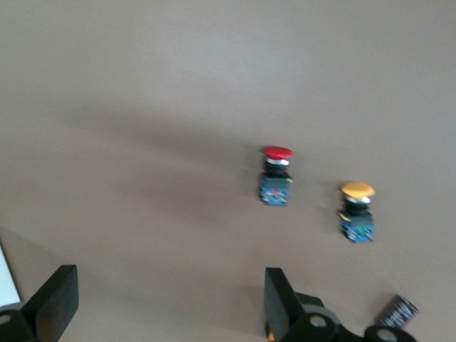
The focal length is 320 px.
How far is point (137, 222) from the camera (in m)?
0.484
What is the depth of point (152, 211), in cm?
47.9
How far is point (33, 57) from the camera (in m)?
0.439
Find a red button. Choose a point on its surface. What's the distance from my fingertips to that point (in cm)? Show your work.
Where the fingertips would meet: at (174, 275), depth ~ 16.4 cm
Red button: at (274, 153), depth ~ 42.9 cm
Ahead = object depth - fingertip depth = 42.9 - 16.4 = 26.5 cm
Right of the fingertips ~ 11.7 cm
Down from the fingertips ~ -6.8 cm
Straight-line distance = sqrt(ahead**2 + right**2 + down**2) = sqrt(26.5**2 + 11.7**2 + (-6.8)**2) = 29.8 cm
